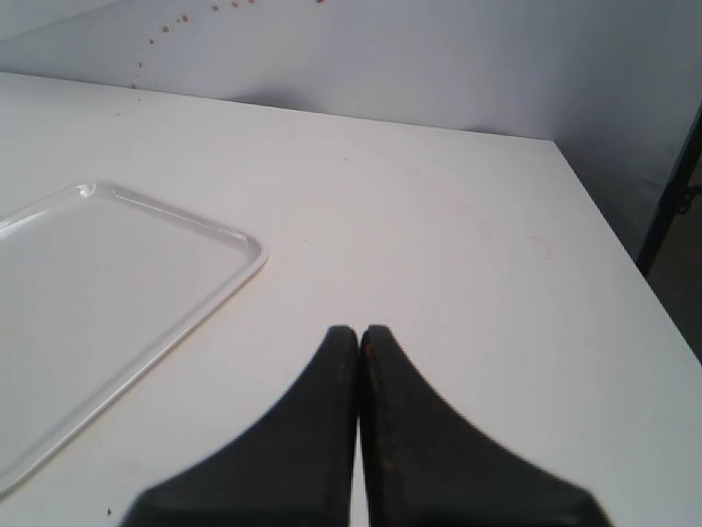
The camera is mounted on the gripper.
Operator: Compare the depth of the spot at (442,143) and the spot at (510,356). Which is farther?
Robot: spot at (442,143)
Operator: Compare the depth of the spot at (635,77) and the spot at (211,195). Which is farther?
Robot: spot at (635,77)
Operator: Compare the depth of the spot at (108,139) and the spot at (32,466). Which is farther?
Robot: spot at (108,139)
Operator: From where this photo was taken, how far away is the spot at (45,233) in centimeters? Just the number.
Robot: 42.8
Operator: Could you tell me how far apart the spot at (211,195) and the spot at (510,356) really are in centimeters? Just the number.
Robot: 30.3
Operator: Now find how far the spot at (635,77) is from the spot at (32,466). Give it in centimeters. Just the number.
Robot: 72.1
